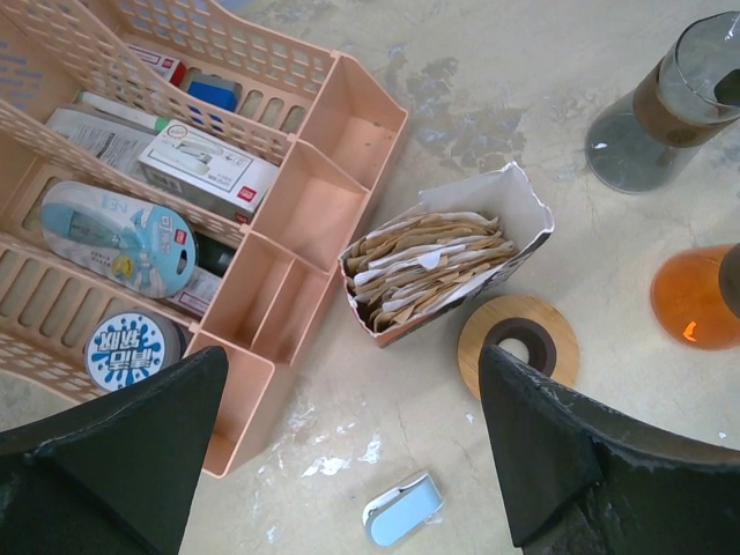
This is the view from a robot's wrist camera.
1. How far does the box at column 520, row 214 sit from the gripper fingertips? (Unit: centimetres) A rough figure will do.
The fingertips are 22 centimetres from the box at column 520, row 214.
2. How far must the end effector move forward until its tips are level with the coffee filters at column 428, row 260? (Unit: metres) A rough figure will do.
Close to 0.11 metres.
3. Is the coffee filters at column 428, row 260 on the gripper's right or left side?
Hmm, right.
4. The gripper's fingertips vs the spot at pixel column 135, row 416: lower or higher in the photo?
In the photo, the gripper's fingertips appear higher than the spot at pixel column 135, row 416.
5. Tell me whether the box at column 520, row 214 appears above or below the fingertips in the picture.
In the picture, the box at column 520, row 214 is above the fingertips.
